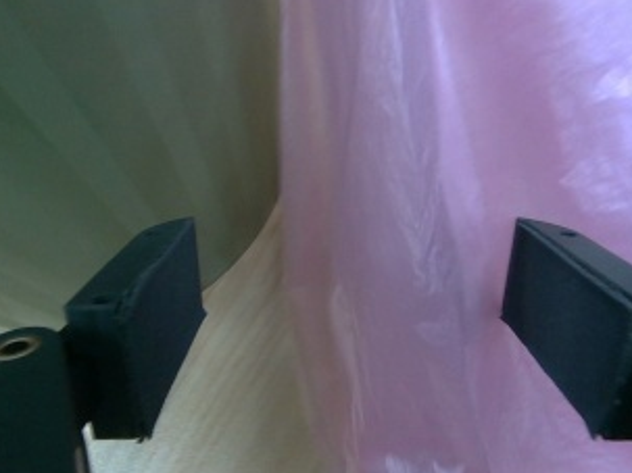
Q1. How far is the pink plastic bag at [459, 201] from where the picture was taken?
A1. 0.163 m

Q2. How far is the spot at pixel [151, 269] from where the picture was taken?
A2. 0.079 m

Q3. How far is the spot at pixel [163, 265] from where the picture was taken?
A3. 0.084 m

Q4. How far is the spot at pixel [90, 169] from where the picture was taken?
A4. 0.098 m

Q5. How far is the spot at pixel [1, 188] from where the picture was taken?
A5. 0.088 m

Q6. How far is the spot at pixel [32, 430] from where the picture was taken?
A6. 0.051 m

